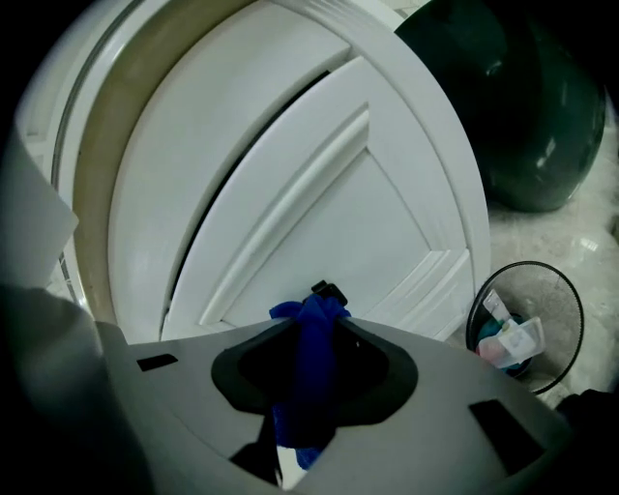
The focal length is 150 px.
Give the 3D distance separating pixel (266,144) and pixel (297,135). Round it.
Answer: 2 centimeters
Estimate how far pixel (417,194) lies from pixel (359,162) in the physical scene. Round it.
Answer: 6 centimeters
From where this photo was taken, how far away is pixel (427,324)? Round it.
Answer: 17 centimeters
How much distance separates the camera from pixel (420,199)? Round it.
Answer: 10 centimeters
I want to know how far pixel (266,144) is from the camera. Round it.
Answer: 7 centimeters
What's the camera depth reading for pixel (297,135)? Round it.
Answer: 7 centimeters
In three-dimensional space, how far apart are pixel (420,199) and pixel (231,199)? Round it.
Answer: 14 centimeters
